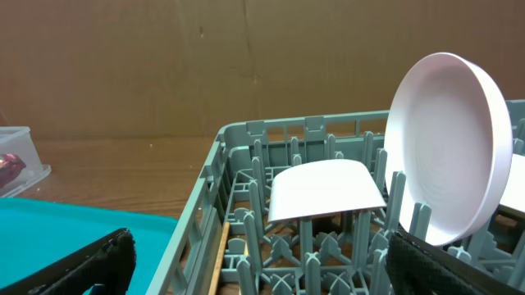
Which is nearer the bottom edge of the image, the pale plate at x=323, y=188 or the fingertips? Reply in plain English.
The fingertips are closer to the bottom edge than the pale plate at x=323, y=188.

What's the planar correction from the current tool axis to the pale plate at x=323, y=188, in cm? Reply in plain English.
Aligning the claw with the pale plate at x=323, y=188 in the tool frame takes 5.7 cm to the right and 6.3 cm down.

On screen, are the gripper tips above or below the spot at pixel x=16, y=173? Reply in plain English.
The gripper tips appear below the spot at pixel x=16, y=173 in the picture.

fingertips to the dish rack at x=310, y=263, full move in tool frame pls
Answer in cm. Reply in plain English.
Measured from the fingertips in the gripper's own frame, the dish rack at x=310, y=263 lies 3.7 cm to the right, 8.8 cm down and 7.0 cm forward.

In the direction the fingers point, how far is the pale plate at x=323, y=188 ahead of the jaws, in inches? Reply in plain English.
The pale plate at x=323, y=188 lies ahead of the gripper tips, along the gripper axis, by 5.2 in.

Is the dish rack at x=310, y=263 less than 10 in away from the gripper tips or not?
yes

